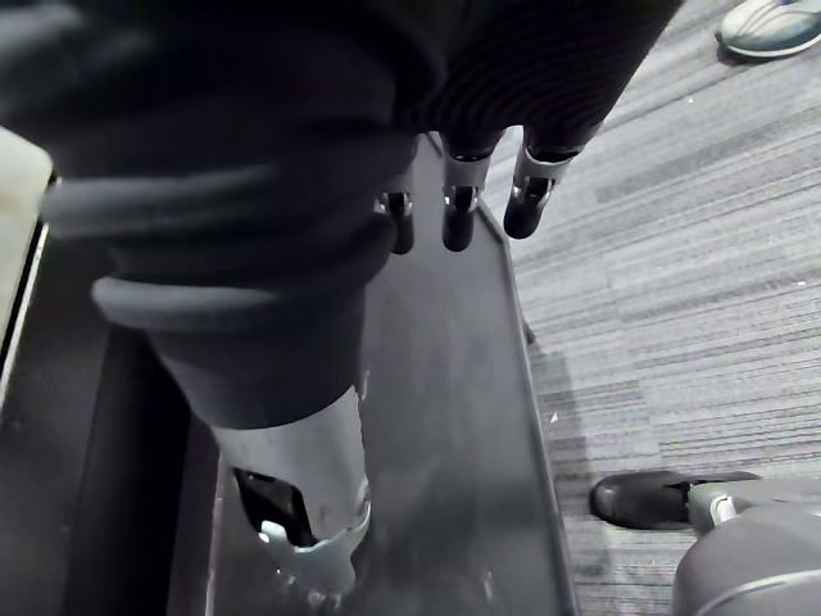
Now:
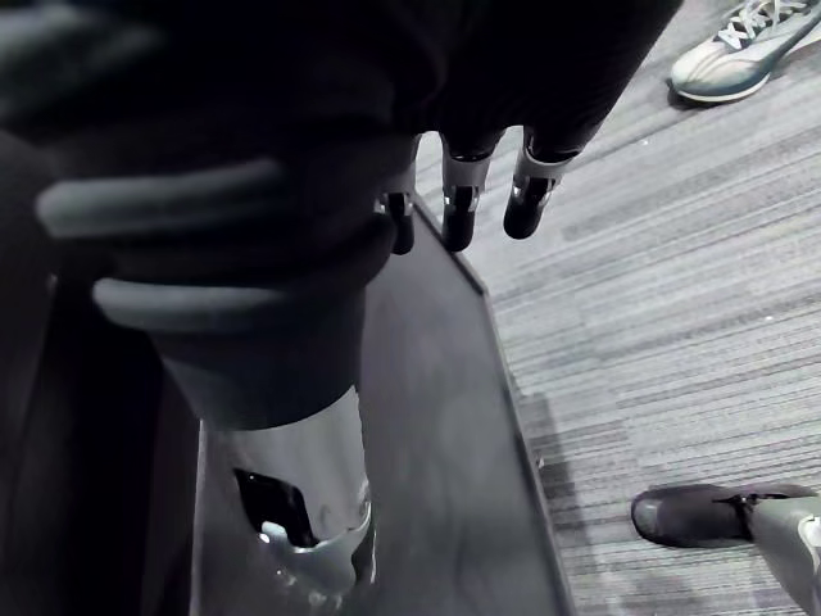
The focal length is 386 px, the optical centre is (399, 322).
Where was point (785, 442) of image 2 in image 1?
[803, 407]
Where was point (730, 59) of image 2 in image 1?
[785, 11]
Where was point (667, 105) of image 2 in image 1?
[717, 61]
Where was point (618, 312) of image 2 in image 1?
[646, 274]
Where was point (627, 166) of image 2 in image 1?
[670, 124]
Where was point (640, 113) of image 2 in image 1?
[688, 69]
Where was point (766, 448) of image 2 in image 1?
[783, 412]
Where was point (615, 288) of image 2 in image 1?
[644, 250]
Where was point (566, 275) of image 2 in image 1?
[595, 237]
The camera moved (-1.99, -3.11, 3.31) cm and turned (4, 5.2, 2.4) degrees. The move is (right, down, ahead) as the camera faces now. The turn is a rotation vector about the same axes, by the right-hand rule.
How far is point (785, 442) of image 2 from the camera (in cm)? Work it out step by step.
Same point in image 1: (803, 407)
Lens distortion: small
Without the rotation = (803, 407) rotated by (-4, -5.2, -2.4) degrees = (745, 412)
Parallax in x = 745 - 785 = -40 px
Pixels from centre = 745 - 399 = 346 px
Depth = (focal length * move right - pixels from centre * move ahead) / parallax = (386 * (-1.99) - 346 * 3.31) / (-40) = (-768.14 - 1145.26) / (-40) = -1913.4 / (-40) = 47.8 cm
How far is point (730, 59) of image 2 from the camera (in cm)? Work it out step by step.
Same point in image 1: (785, 11)
Lens distortion: too large to triangulate
Depth by eye ~ 65.7 cm
